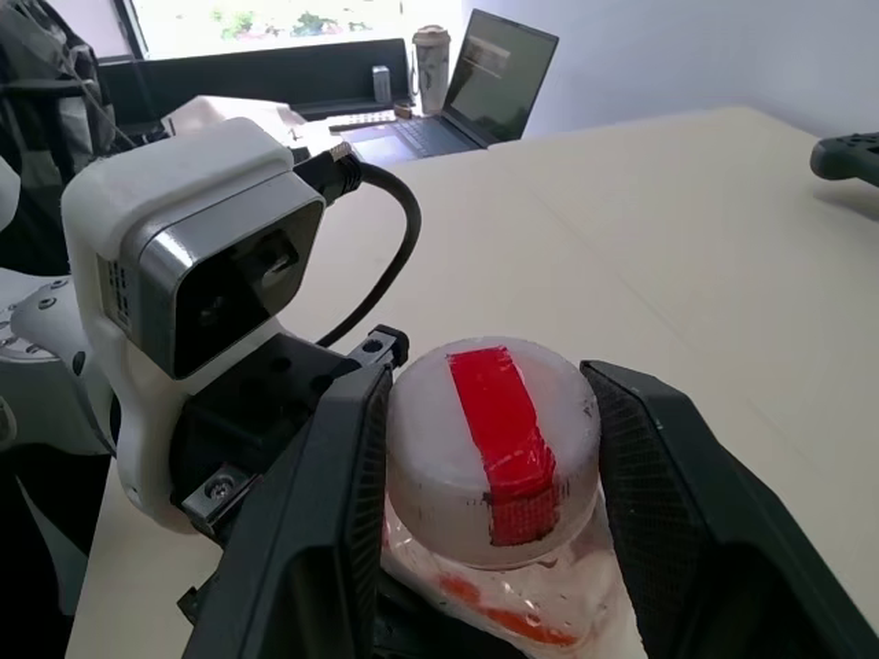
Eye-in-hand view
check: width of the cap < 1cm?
no
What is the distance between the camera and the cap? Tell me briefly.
Roughly 8.1cm from the viewpoint.
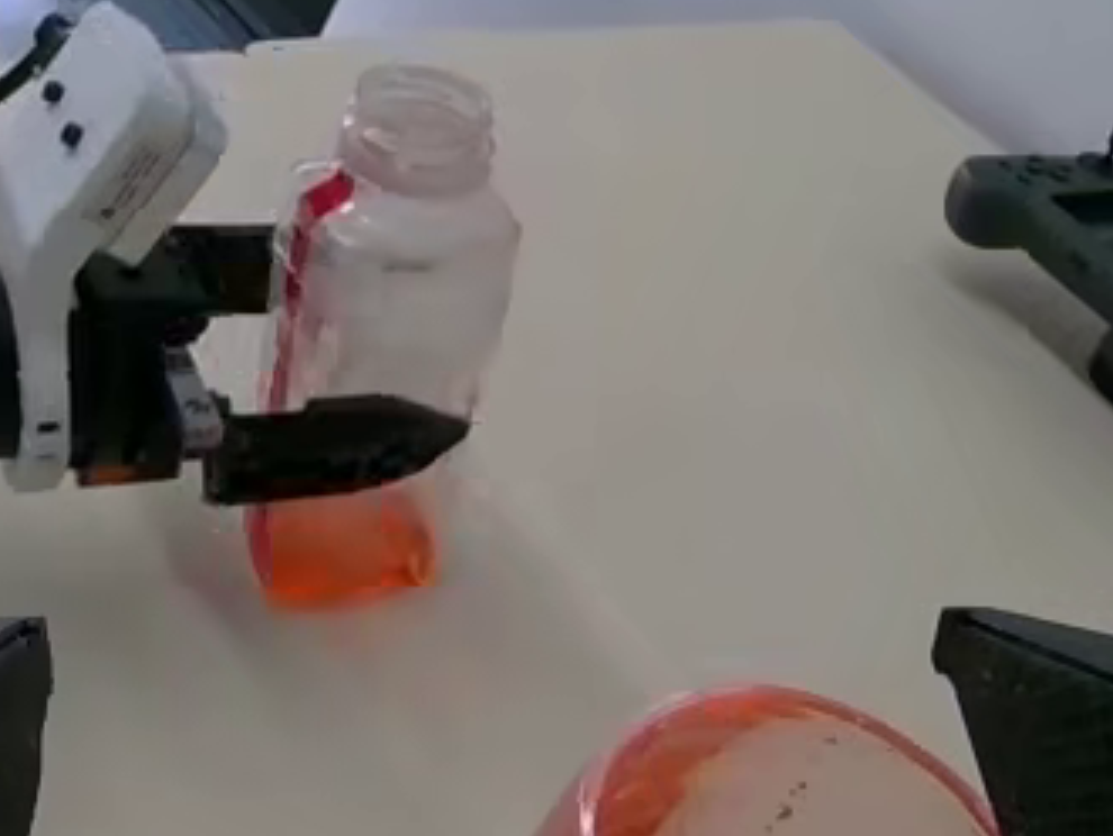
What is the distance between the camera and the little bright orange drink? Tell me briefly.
Roughly 39.7cm from the viewpoint.
